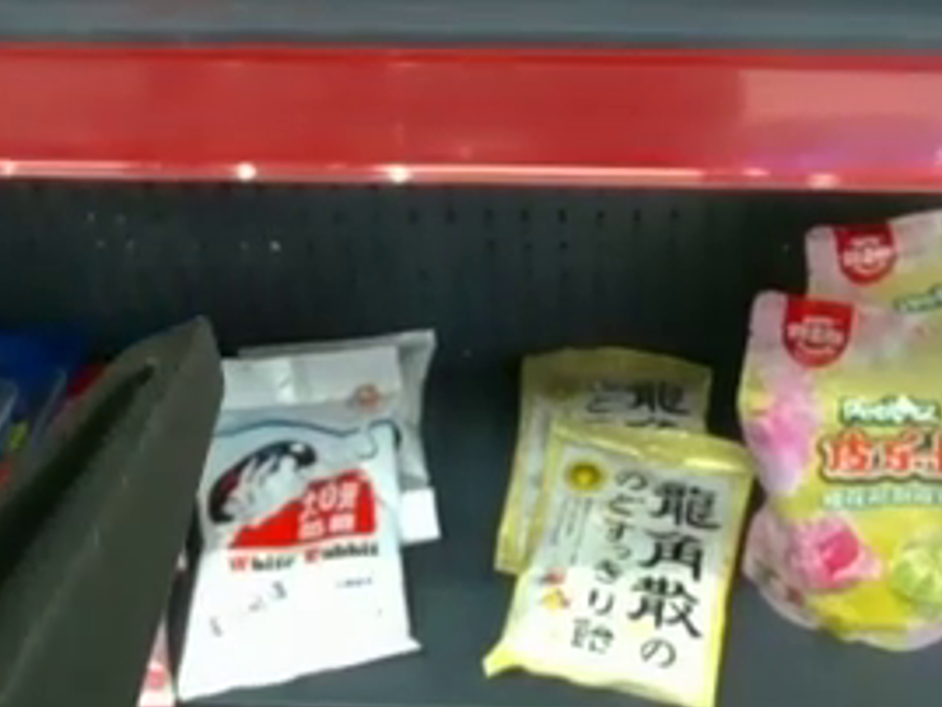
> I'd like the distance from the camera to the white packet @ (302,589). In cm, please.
67.9 centimetres.
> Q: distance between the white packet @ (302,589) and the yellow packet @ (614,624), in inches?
7.2 inches.
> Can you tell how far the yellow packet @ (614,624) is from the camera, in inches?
26.2 inches.
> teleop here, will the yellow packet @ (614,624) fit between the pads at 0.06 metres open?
No.
